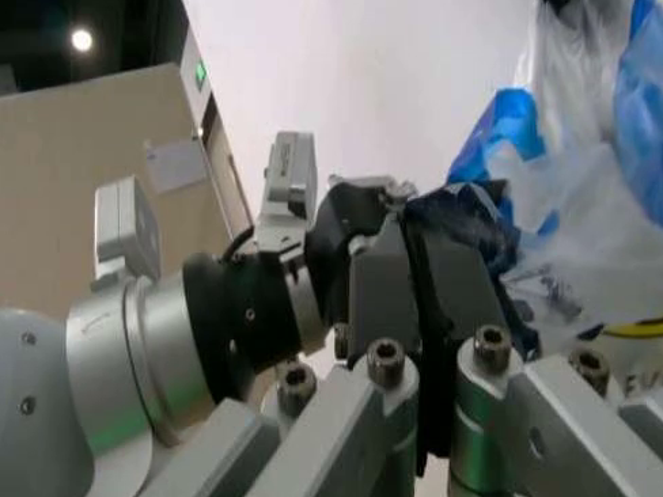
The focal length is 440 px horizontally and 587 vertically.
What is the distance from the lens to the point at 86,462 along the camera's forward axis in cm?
21.7

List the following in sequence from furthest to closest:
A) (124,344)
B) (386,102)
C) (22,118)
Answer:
(22,118), (386,102), (124,344)

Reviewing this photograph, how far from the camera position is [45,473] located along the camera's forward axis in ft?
0.69

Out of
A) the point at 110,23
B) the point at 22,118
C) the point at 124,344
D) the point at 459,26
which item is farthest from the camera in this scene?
the point at 110,23

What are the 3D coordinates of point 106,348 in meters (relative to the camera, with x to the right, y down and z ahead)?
(-0.103, 0.035, 0.212)

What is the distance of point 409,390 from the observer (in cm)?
8.5

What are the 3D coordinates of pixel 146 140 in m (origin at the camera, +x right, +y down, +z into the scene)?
(-0.930, -0.409, 2.281)

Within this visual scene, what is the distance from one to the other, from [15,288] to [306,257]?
201.9 cm

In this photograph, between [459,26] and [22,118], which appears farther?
[22,118]

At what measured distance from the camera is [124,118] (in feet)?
7.43

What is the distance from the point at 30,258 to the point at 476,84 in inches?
78.02

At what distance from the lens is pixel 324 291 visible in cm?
23.5

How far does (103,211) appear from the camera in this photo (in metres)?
0.27

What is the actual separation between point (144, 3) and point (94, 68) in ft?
2.25

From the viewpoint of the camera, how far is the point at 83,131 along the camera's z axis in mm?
2151

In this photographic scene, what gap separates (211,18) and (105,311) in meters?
0.88

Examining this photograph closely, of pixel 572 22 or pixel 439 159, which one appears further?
pixel 439 159

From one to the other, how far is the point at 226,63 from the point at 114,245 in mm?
785

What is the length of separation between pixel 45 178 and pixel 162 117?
58.7cm

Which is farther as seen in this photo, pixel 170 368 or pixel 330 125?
pixel 330 125

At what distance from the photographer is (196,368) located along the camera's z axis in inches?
8.53

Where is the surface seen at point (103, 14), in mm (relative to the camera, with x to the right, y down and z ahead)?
(-1937, -1502, 3851)

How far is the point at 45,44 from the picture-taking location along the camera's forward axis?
12.595 feet
